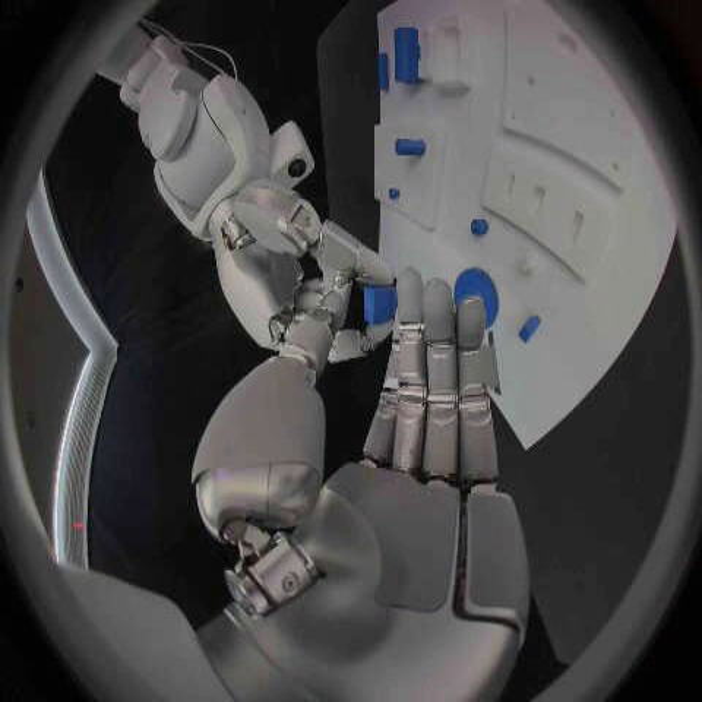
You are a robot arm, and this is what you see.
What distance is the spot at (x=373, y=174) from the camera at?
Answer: 33.3 cm.
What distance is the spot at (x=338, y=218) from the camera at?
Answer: 59.5 cm.
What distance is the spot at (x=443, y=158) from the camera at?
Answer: 17.3 cm.
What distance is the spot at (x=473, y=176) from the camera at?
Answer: 15.3 cm.
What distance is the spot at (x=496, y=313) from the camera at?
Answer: 18.7 cm.
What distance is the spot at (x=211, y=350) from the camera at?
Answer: 82.8 cm.
